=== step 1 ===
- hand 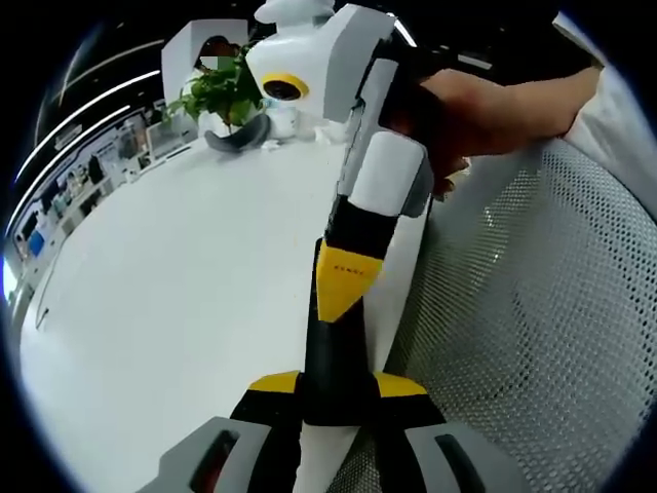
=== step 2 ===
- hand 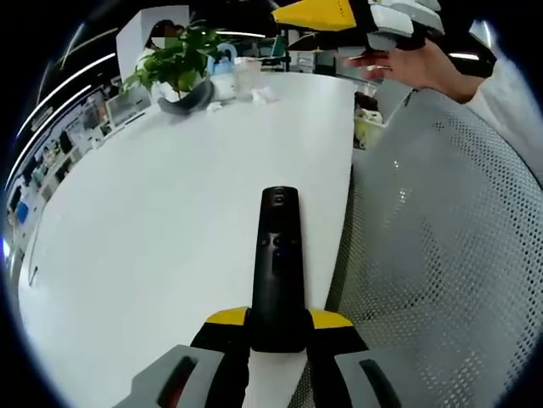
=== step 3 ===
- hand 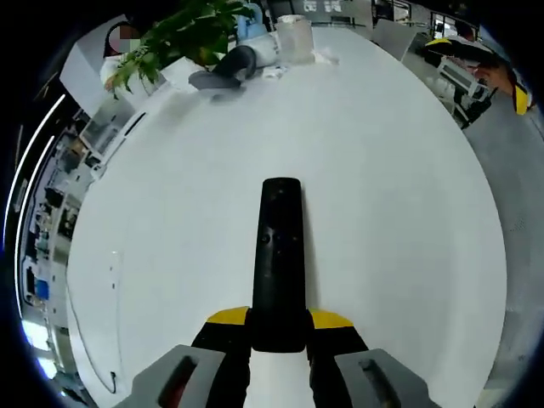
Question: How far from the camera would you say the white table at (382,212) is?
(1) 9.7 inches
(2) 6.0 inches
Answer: 2

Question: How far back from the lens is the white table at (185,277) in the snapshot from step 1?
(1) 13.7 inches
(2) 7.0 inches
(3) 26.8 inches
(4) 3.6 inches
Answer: 2

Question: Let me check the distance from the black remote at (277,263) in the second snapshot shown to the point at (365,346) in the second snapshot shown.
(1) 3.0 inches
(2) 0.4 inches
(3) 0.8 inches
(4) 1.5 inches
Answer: 1

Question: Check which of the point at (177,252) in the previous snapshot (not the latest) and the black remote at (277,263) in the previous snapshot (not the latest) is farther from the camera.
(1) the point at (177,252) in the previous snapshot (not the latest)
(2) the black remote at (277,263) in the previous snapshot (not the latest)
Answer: 1

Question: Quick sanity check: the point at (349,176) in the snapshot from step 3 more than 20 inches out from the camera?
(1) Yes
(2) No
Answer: 2

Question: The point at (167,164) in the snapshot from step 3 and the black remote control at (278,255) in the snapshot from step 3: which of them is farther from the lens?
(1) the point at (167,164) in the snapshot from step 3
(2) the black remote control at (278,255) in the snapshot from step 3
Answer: 1

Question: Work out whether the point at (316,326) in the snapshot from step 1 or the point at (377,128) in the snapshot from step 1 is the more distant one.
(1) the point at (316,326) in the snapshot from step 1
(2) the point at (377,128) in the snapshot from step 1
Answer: 1

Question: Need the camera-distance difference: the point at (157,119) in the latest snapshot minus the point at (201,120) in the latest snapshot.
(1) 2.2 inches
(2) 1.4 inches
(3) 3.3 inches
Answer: 3

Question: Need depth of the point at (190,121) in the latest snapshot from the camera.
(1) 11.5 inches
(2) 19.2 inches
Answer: 1

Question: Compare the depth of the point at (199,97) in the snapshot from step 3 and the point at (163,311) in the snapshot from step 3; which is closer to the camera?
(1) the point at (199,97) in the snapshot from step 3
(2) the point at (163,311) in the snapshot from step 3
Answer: 2

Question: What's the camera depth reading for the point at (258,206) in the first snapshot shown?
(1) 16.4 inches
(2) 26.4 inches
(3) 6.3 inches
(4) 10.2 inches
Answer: 4

